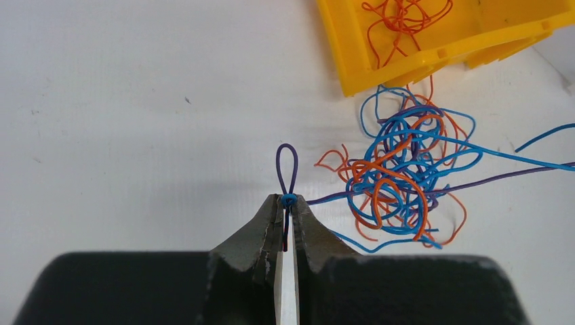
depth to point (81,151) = 24.1 cm
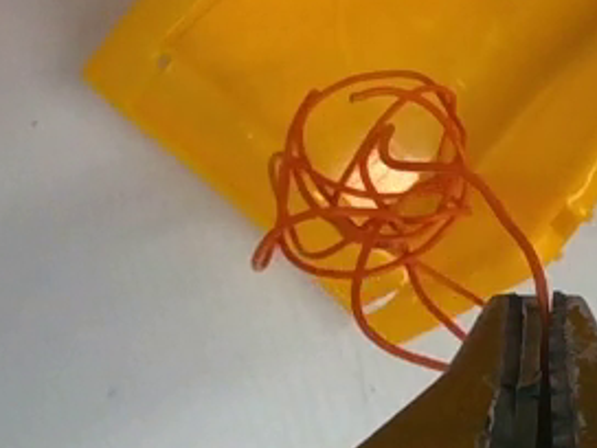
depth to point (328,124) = 31.6 cm
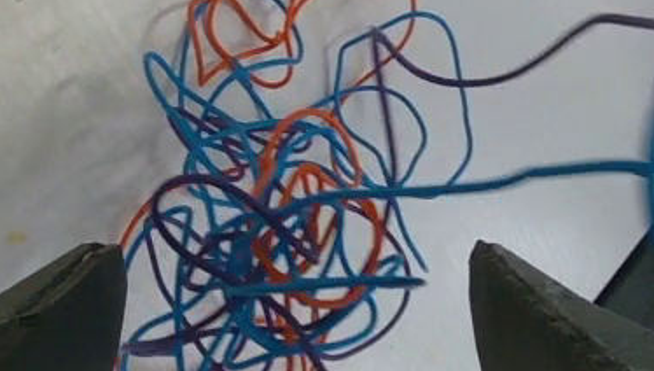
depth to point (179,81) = 23.0 cm
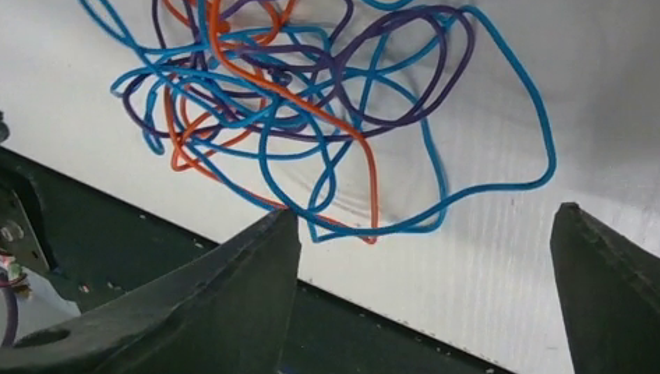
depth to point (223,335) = 9.9 cm
